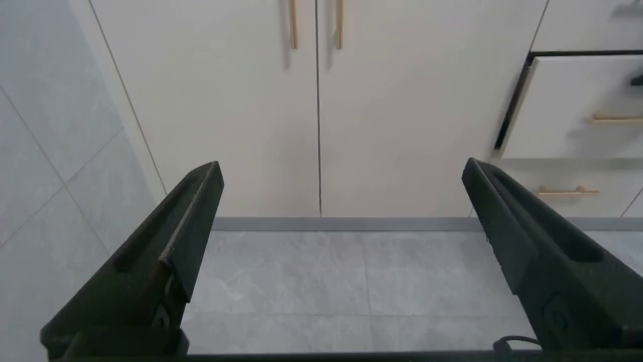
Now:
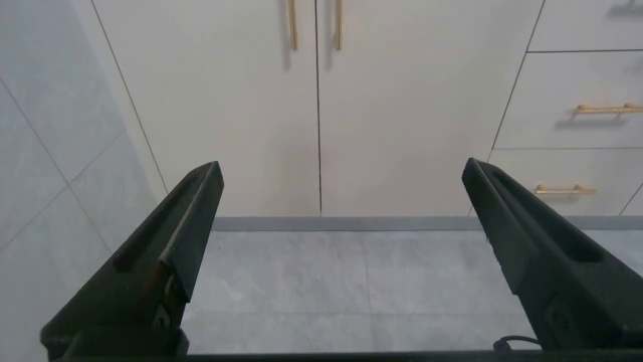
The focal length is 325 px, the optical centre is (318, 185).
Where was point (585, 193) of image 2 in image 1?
[586, 194]
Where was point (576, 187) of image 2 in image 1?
[578, 188]
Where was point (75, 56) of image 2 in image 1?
[73, 55]
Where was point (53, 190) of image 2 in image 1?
[50, 190]
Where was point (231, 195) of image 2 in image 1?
[231, 196]
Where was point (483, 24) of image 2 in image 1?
[485, 24]
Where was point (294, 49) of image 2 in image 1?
[294, 48]
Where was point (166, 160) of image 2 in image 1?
[164, 160]
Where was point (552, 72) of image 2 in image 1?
[554, 73]
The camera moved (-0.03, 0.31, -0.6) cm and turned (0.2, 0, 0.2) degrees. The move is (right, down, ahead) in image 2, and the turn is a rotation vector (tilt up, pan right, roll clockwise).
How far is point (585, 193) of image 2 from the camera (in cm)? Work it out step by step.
In image 1: (586, 194)
Lens distortion: too large to triangulate
Depth ~ 86.8 cm
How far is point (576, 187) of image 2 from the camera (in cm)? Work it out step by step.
In image 1: (578, 188)
Lens distortion: too large to triangulate
Depth ~ 86.2 cm
